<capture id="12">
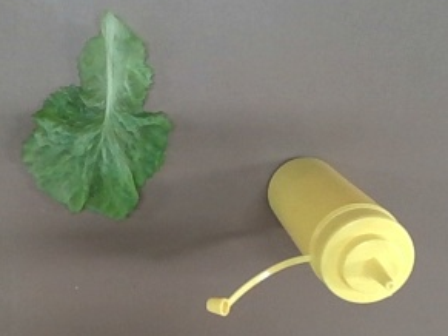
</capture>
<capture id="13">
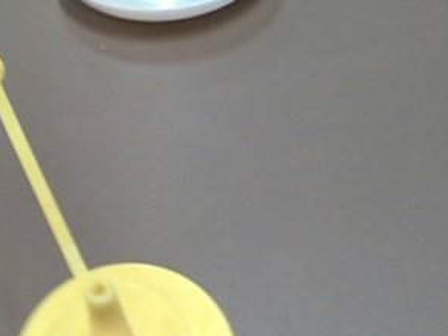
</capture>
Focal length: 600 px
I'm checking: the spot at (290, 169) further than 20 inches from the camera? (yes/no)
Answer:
no
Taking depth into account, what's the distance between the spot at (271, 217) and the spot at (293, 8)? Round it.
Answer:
8 inches
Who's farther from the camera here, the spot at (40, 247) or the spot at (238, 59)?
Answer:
the spot at (238, 59)
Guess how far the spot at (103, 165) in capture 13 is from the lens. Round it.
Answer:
16 inches
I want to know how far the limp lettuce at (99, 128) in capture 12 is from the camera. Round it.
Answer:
20 inches
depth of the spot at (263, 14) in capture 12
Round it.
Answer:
20 inches
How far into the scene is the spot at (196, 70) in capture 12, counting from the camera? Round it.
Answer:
20 inches
